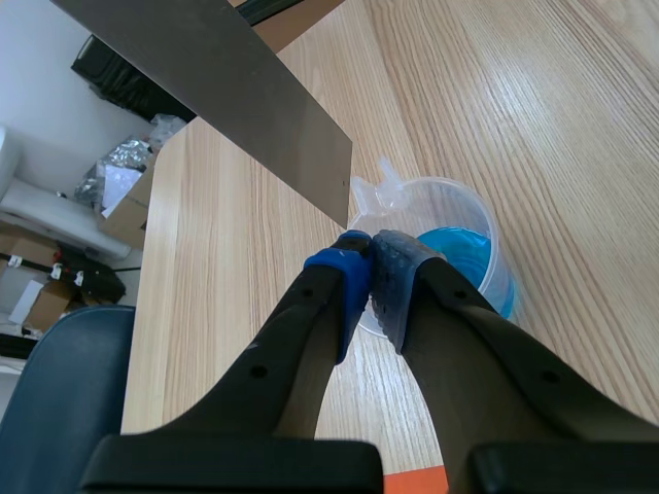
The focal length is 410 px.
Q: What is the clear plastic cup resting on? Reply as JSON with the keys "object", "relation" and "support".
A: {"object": "clear plastic cup", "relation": "on", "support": "wooden table"}
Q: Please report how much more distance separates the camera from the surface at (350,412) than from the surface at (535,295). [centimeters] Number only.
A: 4.2
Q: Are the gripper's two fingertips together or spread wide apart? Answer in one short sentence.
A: The two fingertips are close together.
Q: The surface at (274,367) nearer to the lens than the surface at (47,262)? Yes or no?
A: Yes.
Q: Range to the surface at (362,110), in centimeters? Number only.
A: 41.2
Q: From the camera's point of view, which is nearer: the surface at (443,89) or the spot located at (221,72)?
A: spot located at (221,72)
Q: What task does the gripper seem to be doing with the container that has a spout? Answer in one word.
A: Grasping
